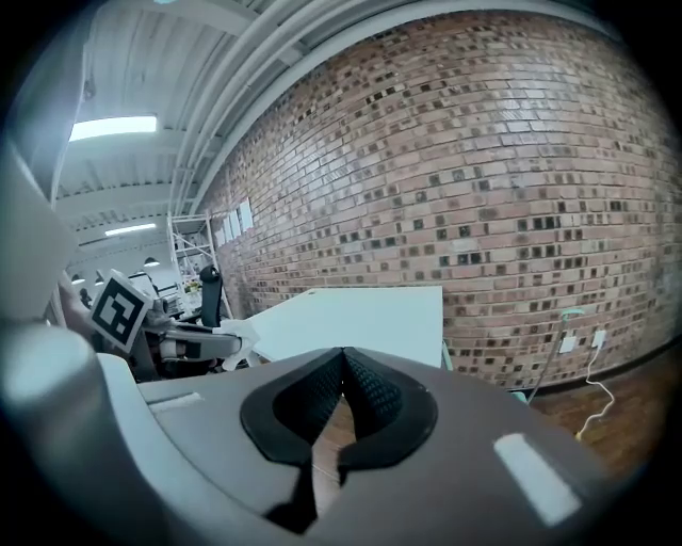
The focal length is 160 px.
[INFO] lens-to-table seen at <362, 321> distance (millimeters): 512
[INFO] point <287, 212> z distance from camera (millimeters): 1096
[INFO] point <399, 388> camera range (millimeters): 53
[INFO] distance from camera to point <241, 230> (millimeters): 1535
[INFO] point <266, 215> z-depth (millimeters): 1238
